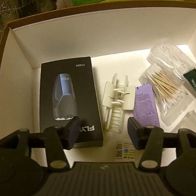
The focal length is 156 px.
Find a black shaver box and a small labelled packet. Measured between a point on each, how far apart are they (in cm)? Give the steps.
Black shaver box: at (69, 99), depth ≈ 20.0 cm
Small labelled packet: at (124, 149), depth ≈ 19.4 cm
Offset across the image ≈ 9.9 cm
Depth offset = 20.0 − 19.4 = 0.6 cm
Distance = √(offset across the image² + depth offset²) = √(9.9² + 0.6²) = 9.9 cm
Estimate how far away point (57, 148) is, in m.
0.074
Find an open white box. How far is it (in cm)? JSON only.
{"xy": [107, 32], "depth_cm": 24.2}
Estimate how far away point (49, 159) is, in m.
0.064
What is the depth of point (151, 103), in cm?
22.7
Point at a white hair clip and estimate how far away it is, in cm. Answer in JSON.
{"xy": [115, 99], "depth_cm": 20.6}
